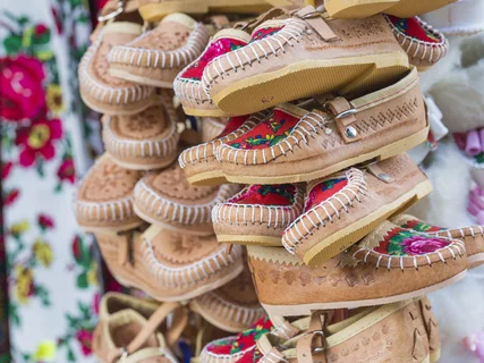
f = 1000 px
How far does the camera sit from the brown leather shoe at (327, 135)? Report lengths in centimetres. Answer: 84.5 cm
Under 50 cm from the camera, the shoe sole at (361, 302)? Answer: no
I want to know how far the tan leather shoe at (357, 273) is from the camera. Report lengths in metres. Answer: 0.865 m
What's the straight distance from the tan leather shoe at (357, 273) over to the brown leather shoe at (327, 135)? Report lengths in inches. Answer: 4.9 in
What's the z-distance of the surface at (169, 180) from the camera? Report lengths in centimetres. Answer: 106.2 cm
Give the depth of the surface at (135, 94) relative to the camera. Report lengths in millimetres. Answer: 1045 mm
